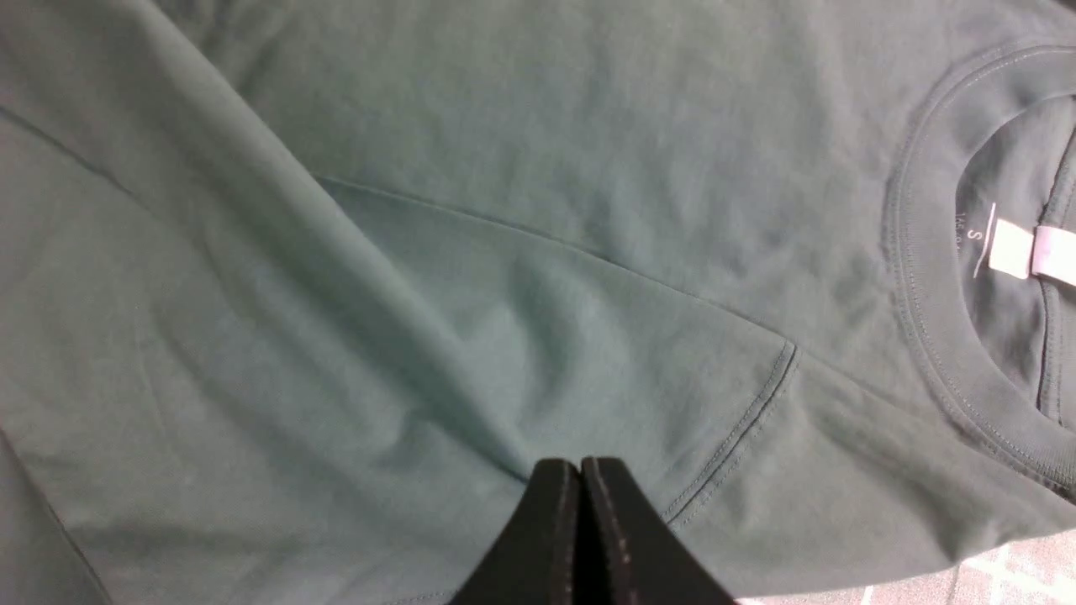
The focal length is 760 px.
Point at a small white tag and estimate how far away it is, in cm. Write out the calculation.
Pixel: (1014, 240)
Edge pixels: (1006, 273), (1017, 225)
Size in the image = sqrt((1017 - 1006)^2 + (273 - 225)^2) = 49 px
Physical size ≈ 2.0 cm
Distance from the camera = focal length * physical size / size in the image = 760 * 2.0 / 49 = 31.0 cm
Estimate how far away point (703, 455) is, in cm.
27.3
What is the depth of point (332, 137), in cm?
26.7
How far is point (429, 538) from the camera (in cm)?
25.4
